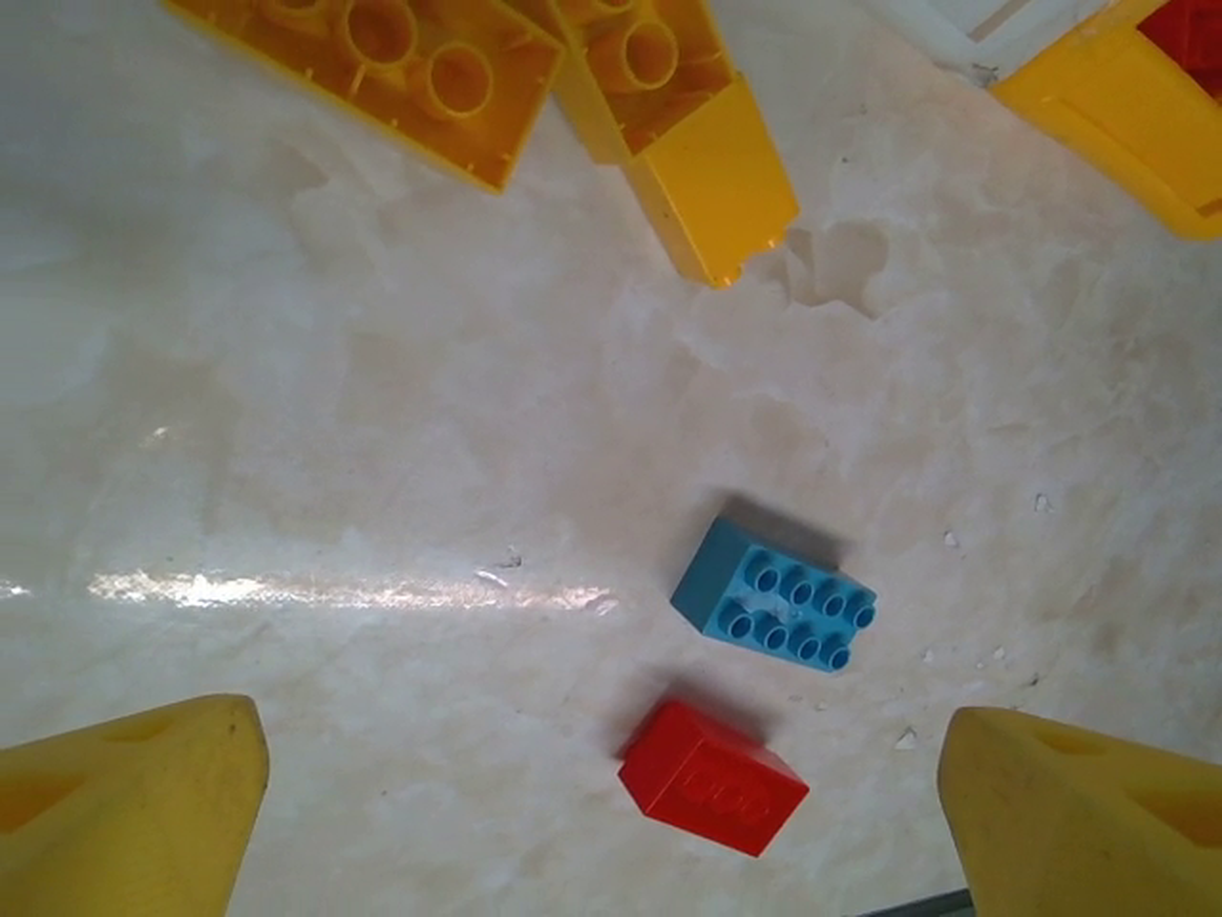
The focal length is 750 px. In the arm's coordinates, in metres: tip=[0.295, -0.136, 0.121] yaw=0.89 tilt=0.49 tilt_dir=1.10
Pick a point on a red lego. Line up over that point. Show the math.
Red lego: pixel (694, 772)
Going straight down, the gripper lands at: (399, 466)
Offset right in the image ≈ 0.079 m
Offset up in the image ≈ -0.111 m
Image right, in the arm's axes = (cos(yaw), sin(yaw)) = (cos(0.89), sin(0.89)) = (0.629, 0.777)
Image up, in the arm's axes = (-sin(yaw), cos(yaw)) = (-0.777, 0.629)
Move = offset right · image right + offset up · image up = 0.079 · (0.629, 0.777) + (-0.111) · (-0.777, 0.629) = (0.136, -0.008) m
New position = tip + move = (0.295, -0.136) + (0.136, -0.008) = (0.431, -0.144) m
Length of the move = √(0.136² + (-0.008)²) = 0.136 m
Lined up before moving (within 0.02 m)? 0.136 ≥ 0.02, so no
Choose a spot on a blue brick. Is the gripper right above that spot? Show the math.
Blue brick: pixel (749, 593)
Going straight down, the gripper lands at: (399, 466)
Offset right in the image ≈ 0.096 m
Offset up in the image ≈ -0.050 m
Image right, in the arm's axes = (cos(yaw), sin(yaw)) = (cos(0.89), sin(0.89)) = (0.629, 0.777)
Image up, in the arm's axes = (-sin(yaw), cos(yaw)) = (-0.777, 0.629)
Move = offset right · image right + offset up · image up = 0.096 · (0.629, 0.777) + (-0.050) · (-0.777, 0.629) = (0.099, 0.043) m
New position = tip + move = (0.295, -0.136) + (0.099, 0.043) = (0.394, -0.093) m
Length of the move = √(0.099² + 0.043²) = 0.108 m
Lined up (within 0.02 m)? 0.108 ≥ 0.02, so no
